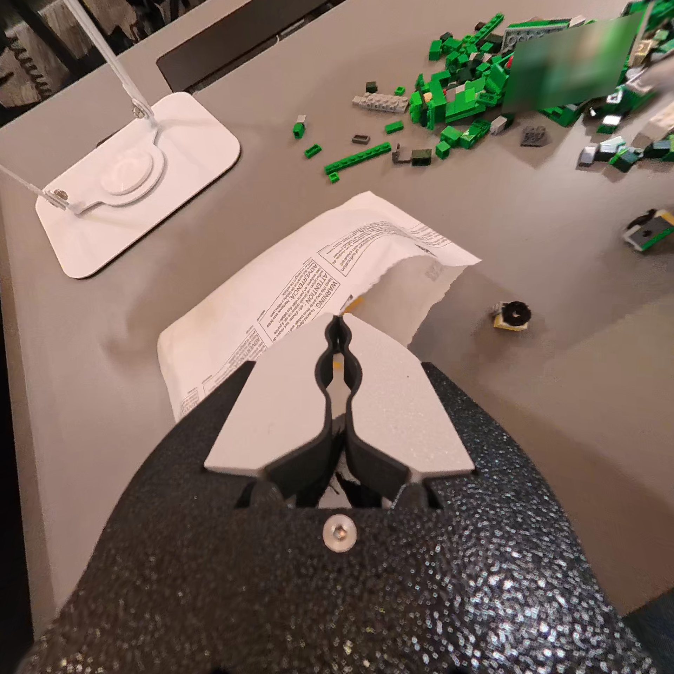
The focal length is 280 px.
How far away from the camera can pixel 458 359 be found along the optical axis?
19.7 centimetres

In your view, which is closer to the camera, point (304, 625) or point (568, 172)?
point (304, 625)

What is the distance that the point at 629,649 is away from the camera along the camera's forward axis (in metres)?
0.041

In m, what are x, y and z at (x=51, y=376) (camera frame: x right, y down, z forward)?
(-0.262, 0.036, 0.259)

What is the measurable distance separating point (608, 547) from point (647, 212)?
8.74 inches

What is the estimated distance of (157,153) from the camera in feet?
1.027

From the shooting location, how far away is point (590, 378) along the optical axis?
0.179m

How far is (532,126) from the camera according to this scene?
0.232 meters

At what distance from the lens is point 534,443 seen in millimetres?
174

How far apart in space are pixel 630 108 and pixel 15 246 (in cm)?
61.0

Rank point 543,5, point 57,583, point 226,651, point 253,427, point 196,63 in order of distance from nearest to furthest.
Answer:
point 226,651
point 253,427
point 57,583
point 543,5
point 196,63

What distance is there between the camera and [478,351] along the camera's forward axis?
0.644 ft

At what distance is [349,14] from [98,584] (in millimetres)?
517

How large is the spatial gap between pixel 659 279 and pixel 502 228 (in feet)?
0.337

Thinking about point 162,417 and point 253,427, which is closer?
point 253,427

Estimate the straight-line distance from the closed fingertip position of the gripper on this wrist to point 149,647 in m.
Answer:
0.120

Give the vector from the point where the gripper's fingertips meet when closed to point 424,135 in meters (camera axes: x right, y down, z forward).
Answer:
(0.081, -0.178, 0.118)

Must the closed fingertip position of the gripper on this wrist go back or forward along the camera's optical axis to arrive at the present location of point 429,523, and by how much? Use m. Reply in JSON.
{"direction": "back", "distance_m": 0.093}

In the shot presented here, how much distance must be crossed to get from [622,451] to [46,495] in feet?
1.330

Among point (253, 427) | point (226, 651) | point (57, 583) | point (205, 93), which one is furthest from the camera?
point (205, 93)

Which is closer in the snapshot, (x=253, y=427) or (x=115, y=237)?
(x=253, y=427)

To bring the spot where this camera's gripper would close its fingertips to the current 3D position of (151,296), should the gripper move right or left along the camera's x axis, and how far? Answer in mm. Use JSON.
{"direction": "left", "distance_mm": 174}

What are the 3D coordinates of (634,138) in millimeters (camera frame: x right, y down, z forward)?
(233, -155, 221)

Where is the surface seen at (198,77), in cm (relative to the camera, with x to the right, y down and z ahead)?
(-17.3, -32.5, 35.4)

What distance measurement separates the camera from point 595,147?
0.735 ft

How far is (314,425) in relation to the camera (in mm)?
74

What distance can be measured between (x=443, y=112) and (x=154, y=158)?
30.2 cm
